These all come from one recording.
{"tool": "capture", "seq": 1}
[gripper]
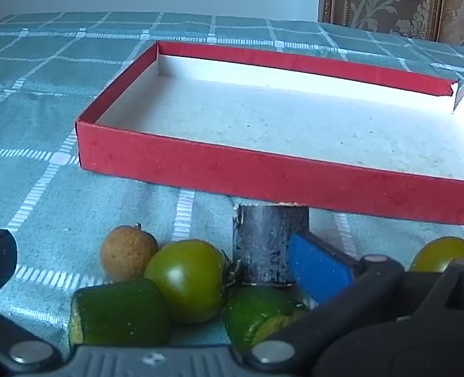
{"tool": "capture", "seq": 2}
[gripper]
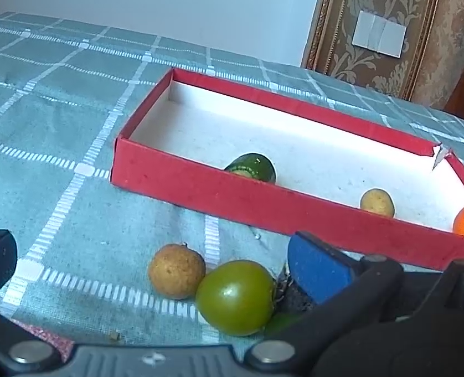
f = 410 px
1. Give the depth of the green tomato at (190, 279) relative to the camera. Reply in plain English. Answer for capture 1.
The camera sees the green tomato at (190, 279) at a depth of 6.0 in.
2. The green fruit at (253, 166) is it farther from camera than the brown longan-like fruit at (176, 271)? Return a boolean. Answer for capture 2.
true
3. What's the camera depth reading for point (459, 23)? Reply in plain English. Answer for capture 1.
Point (459, 23) appears at a camera distance of 41.4 in.
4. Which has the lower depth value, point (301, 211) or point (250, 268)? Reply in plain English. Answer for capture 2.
Between point (301, 211) and point (250, 268), the one closer to the camera is point (250, 268).
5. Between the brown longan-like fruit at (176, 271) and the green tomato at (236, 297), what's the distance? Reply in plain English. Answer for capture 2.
The actual distance between the brown longan-like fruit at (176, 271) and the green tomato at (236, 297) is close to 1.2 in.
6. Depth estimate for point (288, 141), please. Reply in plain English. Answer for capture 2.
Seen from the camera, point (288, 141) lies at a depth of 15.4 in.
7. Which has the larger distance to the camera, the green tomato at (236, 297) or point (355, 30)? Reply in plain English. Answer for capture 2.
In terms of distance to the camera, between the green tomato at (236, 297) and point (355, 30) the larger belongs to point (355, 30).
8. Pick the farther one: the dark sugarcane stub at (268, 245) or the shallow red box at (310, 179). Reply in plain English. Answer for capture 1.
Measured from the camera, the farther of the dark sugarcane stub at (268, 245) and the shallow red box at (310, 179) is the shallow red box.
